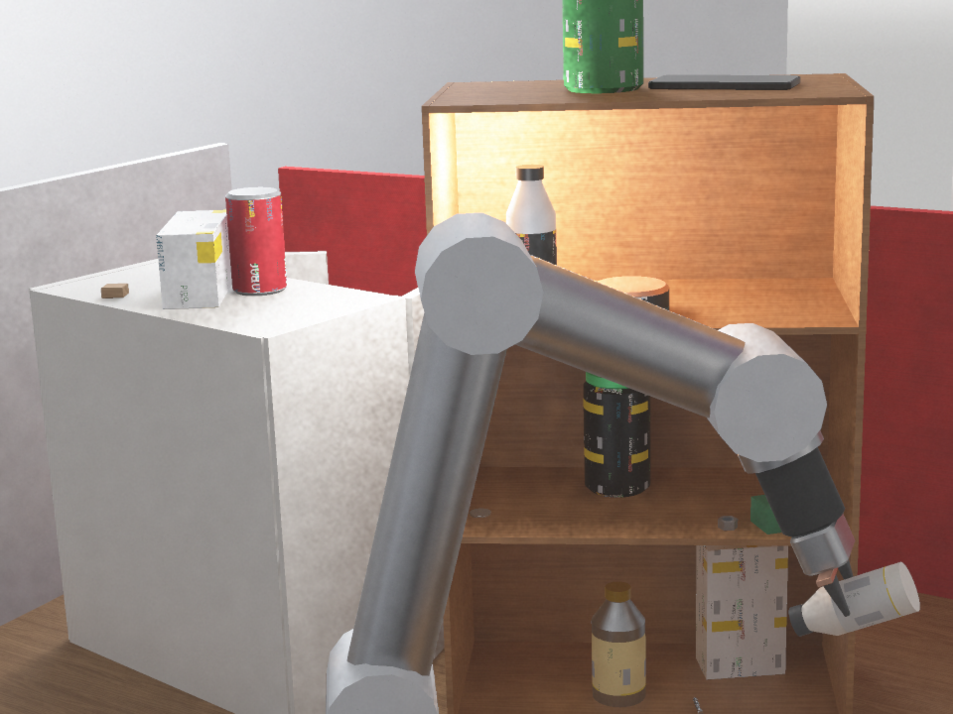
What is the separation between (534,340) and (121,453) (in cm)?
69.2

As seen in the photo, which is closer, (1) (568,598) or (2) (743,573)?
(2) (743,573)

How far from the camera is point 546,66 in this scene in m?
5.663

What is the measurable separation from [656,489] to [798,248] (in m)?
0.330

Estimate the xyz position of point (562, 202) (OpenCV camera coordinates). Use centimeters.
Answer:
(10.2, -18.3, 186.1)

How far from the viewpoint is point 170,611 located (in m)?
1.917

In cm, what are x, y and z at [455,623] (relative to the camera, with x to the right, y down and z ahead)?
(-2.5, 30.9, 182.2)

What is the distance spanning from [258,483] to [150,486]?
20.1cm

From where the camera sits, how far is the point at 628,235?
1.864m

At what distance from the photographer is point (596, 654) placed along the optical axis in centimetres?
184.6

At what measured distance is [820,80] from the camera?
1725 mm

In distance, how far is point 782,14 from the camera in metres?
6.590

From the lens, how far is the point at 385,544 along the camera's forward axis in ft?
4.815

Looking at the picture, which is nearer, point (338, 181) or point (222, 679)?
point (222, 679)

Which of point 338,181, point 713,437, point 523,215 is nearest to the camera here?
point 523,215

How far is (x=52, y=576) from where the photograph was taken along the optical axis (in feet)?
7.817

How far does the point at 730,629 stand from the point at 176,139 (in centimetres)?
314.7
